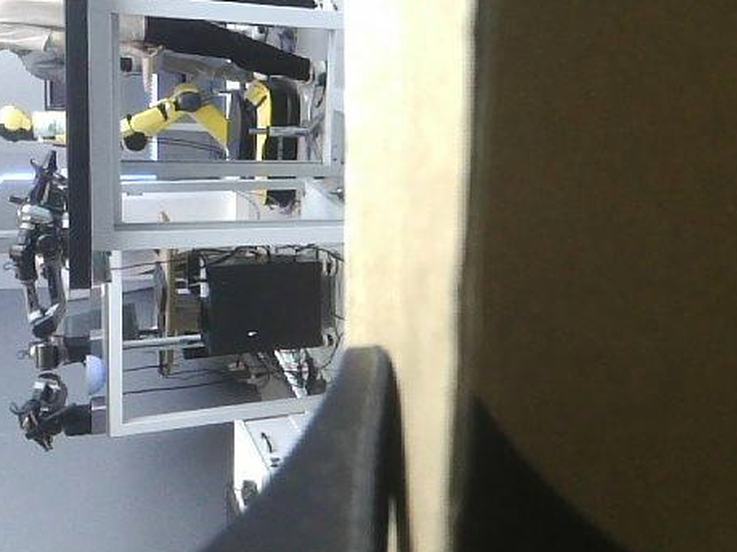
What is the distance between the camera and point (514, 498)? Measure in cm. 7.9 centimetres
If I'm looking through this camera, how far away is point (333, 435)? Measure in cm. 9.3 centimetres
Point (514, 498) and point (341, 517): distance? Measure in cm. 1.7 centimetres
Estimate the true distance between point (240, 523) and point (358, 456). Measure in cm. 1.6 centimetres
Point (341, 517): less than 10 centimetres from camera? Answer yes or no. Yes
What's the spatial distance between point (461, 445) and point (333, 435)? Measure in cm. 1.5 centimetres
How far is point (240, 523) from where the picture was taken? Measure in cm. 7.8 centimetres
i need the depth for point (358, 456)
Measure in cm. 8.9 centimetres
